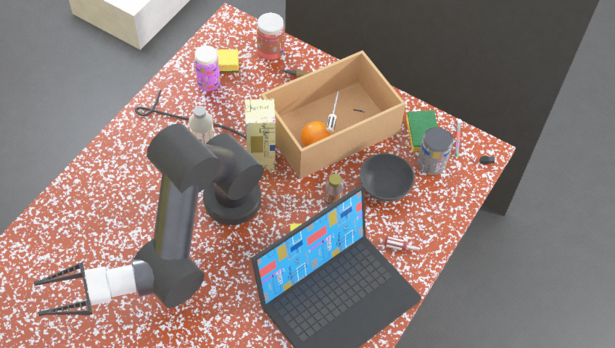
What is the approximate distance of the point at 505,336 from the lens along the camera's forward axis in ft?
9.275

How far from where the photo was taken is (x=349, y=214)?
195.2 centimetres

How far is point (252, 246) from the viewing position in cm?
204.6

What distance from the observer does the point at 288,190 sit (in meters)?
2.137

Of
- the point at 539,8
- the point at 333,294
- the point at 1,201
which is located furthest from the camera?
the point at 1,201

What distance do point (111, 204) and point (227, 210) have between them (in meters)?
0.288

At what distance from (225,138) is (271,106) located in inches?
5.59

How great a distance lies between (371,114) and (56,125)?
1.465 m

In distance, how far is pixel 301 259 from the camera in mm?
1929

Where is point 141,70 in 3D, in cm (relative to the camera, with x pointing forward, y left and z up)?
(339.3, 65.3, 40.5)

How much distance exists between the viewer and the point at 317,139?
2145 mm

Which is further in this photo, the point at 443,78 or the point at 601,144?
the point at 601,144

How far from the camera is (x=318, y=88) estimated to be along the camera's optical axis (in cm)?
225.2

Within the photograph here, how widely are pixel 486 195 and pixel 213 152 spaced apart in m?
0.715

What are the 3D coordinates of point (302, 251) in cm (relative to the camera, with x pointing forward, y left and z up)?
(191.3, 1.2, -17.2)

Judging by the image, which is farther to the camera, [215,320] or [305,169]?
[305,169]

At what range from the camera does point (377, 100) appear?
2.270m
